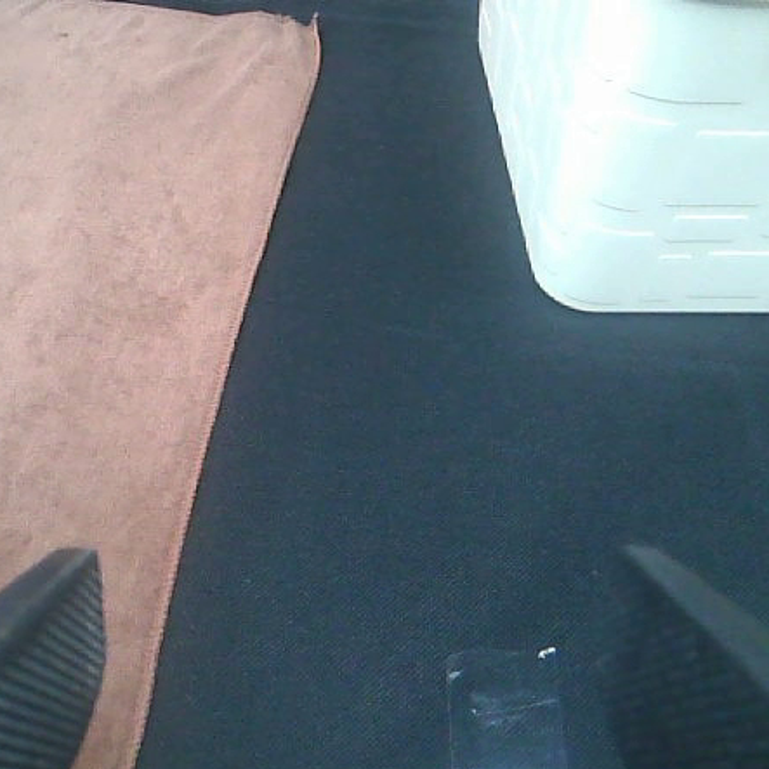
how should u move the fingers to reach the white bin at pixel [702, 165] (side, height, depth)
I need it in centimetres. 16.8 centimetres to the right, 2.3 centimetres up, 31.0 centimetres forward
